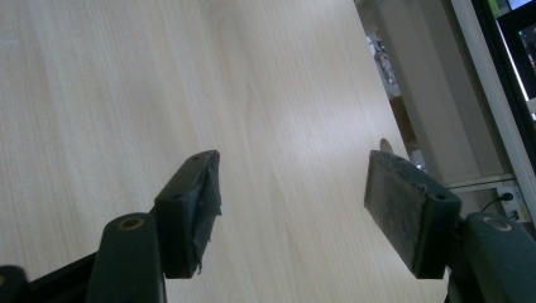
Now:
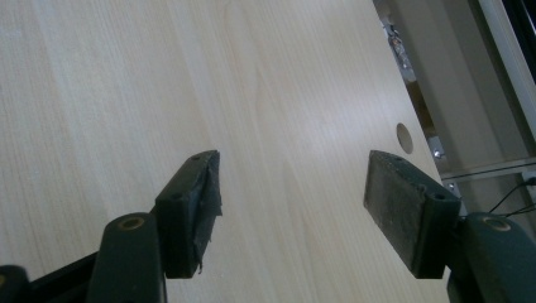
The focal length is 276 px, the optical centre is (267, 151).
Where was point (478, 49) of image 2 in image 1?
[458, 69]
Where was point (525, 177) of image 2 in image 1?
[499, 192]
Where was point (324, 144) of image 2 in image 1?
[310, 157]
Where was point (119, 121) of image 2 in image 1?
[111, 131]
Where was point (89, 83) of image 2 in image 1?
[83, 93]
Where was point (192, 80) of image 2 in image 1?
[185, 92]
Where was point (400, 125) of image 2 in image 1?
[383, 140]
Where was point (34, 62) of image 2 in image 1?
[30, 71]
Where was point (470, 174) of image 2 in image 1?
[451, 188]
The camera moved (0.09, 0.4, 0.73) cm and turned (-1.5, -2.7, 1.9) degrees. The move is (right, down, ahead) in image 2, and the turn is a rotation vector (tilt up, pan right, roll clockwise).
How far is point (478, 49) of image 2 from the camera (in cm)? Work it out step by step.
Same point in image 1: (458, 69)
Lens distortion: small
Corrected for the turn = (458, 69) rotated by (1.5, 2.7, -1.9) degrees = (477, 51)
Shift in y = 51 − 49 = 2 px, too small to triangulate
Depth by eye ≈ 105.8 cm
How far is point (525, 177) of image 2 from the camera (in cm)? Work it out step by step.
Same point in image 1: (499, 192)
Lens distortion: small
Corrected for the turn = (499, 192) rotated by (1.5, 2.7, -1.9) degrees = (522, 178)
Shift in x = 522 − 525 = -3 px, too small to triangulate
Depth by eye ≈ 104.7 cm
